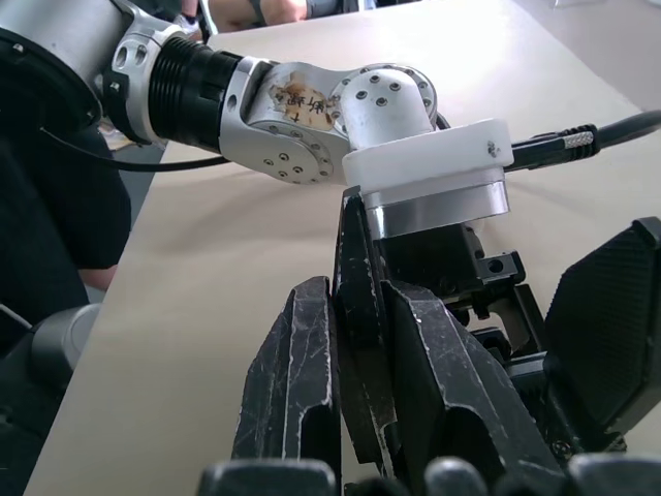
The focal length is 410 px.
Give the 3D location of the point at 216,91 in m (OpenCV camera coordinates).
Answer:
(-0.060, -0.080, 0.211)

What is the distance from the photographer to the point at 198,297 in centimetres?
24.7

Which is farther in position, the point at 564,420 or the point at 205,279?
the point at 205,279

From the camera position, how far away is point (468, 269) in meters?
0.139

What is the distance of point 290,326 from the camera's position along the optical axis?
74 millimetres

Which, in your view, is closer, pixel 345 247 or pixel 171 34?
pixel 345 247

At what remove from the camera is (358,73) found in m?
0.208

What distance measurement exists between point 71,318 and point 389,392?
392 mm

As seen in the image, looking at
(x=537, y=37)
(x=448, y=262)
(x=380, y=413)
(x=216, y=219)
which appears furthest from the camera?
(x=537, y=37)

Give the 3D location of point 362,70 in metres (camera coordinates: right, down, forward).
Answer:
(0.016, -0.090, 0.211)

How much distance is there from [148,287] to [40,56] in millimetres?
137

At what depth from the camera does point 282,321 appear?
0.249 feet

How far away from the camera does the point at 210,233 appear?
28.5 cm

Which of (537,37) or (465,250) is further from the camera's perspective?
(537,37)

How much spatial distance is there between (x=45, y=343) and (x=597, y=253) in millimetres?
434

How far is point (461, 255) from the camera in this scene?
13.8 centimetres

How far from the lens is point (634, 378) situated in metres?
0.088

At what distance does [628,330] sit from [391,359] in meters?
0.054

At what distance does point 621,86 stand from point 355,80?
0.268 metres

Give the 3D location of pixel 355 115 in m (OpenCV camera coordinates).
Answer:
(0.012, -0.061, 0.194)

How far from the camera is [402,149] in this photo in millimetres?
107

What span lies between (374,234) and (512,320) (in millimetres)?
70

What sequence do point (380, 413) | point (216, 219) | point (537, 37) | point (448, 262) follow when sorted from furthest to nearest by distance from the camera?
point (537, 37) → point (216, 219) → point (448, 262) → point (380, 413)
